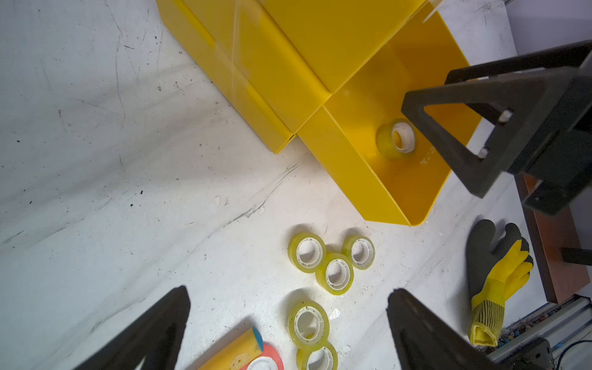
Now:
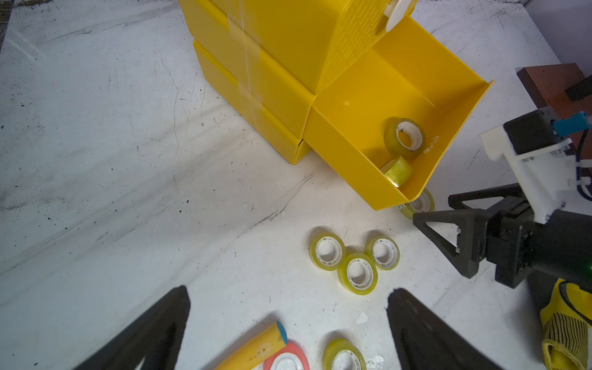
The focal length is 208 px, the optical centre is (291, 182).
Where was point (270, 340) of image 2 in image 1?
[246, 350]
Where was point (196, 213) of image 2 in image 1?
[153, 207]
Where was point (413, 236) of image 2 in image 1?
[386, 233]
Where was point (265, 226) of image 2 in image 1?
[241, 224]
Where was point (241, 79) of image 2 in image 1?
[222, 41]
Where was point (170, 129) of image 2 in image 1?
[111, 90]
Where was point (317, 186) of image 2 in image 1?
[300, 179]
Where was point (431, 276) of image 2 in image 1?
[397, 271]
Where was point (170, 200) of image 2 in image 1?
[116, 190]
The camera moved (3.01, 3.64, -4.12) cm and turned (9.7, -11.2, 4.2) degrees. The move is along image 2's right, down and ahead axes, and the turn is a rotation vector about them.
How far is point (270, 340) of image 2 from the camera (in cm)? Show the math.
In image 1: (246, 350)
Lens distortion: small, but non-square pixels can throw off triangulation
Estimated depth ≈ 23.1 cm
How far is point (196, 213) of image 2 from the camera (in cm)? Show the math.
In image 1: (153, 207)
Lens distortion: small
Without the rotation = (153, 207) rotated by (-9.7, 11.2, -4.2) degrees = (205, 248)
Disparity in y = 248 - 213 = 35 px
Pixels from centre = 248 - 182 = 66 px
Depth = (focal length × move down - pixels from centre × move ahead) / disparity = (208 × 3.64 - 66 × (-4.12)) / 35 = (757.12 - (-271.92)) / 35 = 1029.04 / 35 = 29.4 cm
